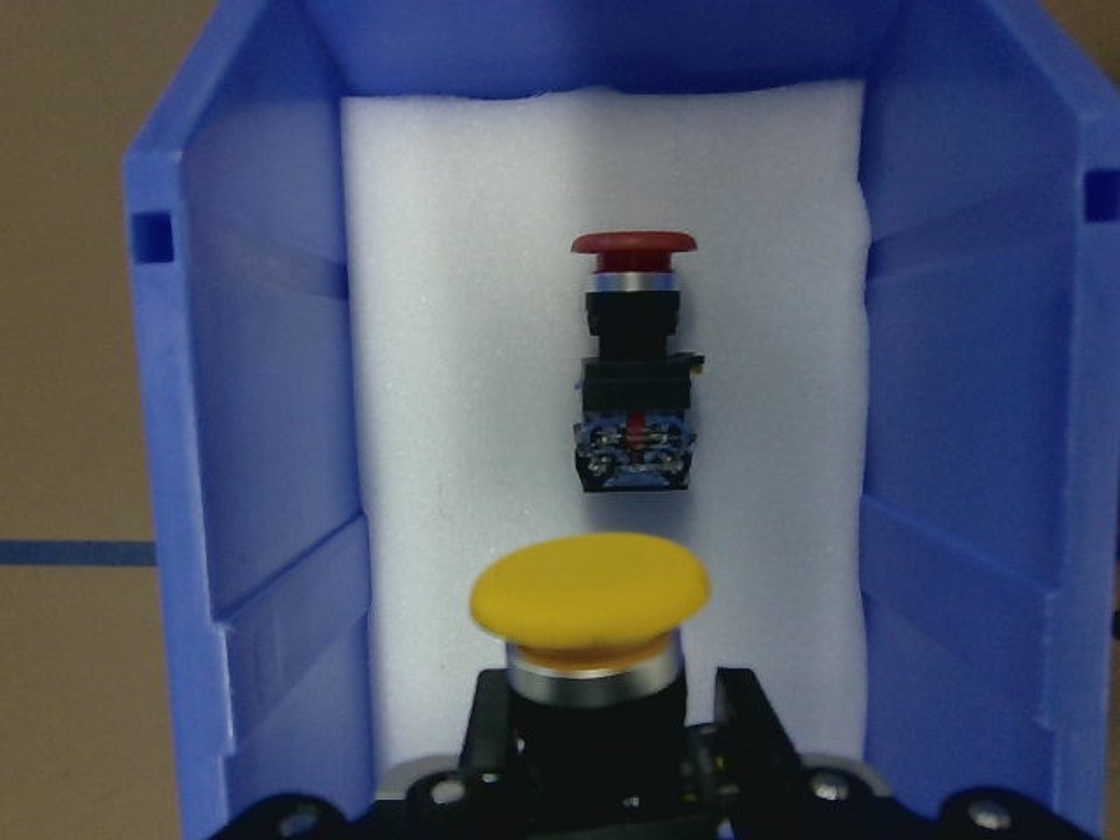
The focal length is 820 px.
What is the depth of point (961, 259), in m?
0.21
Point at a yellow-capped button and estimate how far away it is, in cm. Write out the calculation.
Location: (588, 594)
Endpoints: (473, 594), (707, 594)
Span in pixels = 707 - 473 = 234 px
True span ≈ 4.3 cm
Depth = focal length · true span / span in pixels = 820 · 4.3 / 234 = 15.1 cm
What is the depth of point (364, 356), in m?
0.27
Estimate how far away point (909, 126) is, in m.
0.23
